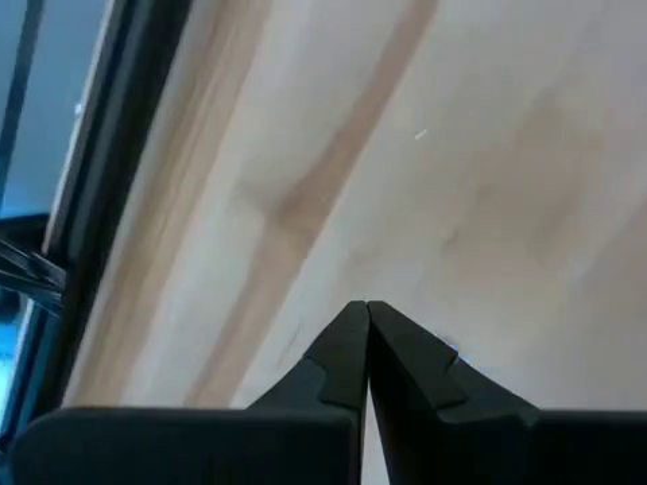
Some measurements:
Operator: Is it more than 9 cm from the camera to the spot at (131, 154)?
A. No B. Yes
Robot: B. Yes
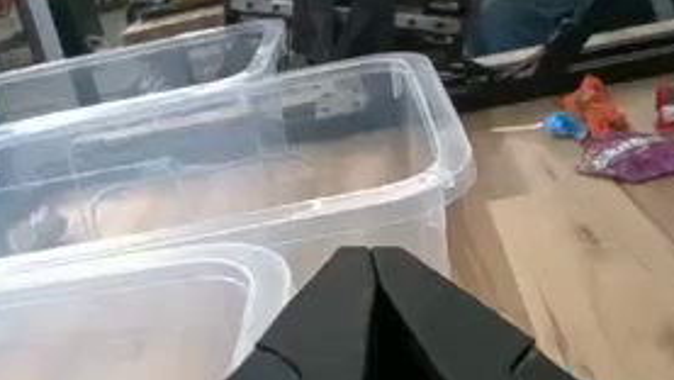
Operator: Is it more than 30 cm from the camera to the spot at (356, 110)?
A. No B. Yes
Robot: B. Yes
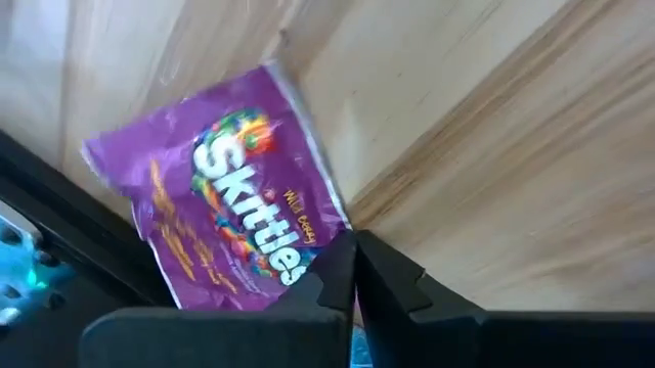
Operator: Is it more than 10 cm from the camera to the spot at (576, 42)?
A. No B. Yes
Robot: A. No
